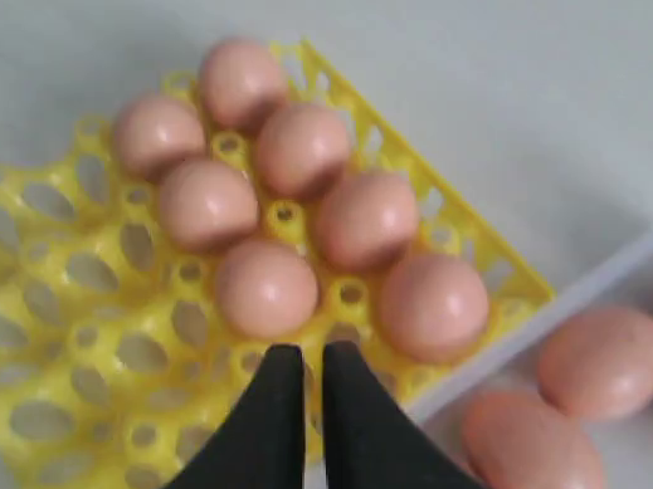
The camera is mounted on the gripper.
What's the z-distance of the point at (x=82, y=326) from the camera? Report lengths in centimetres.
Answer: 25.4 cm
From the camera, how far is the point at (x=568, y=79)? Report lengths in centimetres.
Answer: 36.6 cm
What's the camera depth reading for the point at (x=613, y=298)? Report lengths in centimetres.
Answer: 30.4 cm
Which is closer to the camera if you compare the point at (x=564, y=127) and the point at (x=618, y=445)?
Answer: The point at (x=618, y=445)
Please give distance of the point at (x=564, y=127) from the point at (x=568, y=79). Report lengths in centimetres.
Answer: 3.6 cm
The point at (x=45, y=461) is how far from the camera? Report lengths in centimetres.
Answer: 24.5 cm
